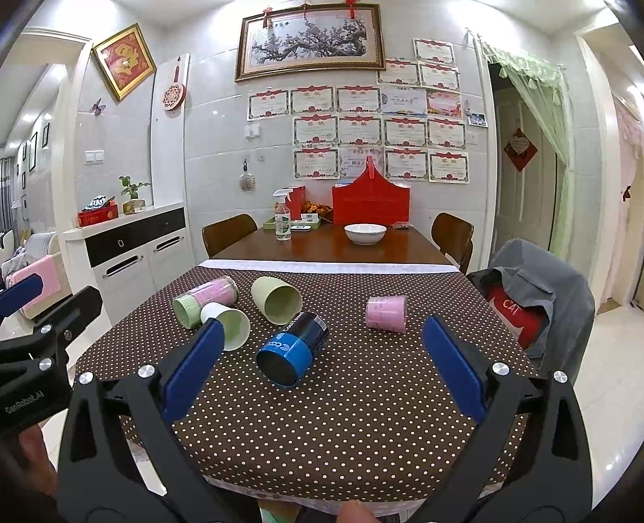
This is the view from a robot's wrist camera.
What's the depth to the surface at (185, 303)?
40 centimetres.
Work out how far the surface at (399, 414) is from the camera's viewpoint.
24 centimetres.
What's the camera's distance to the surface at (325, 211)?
139 centimetres.
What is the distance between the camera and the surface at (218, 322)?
10 centimetres.
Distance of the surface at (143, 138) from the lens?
139 centimetres.
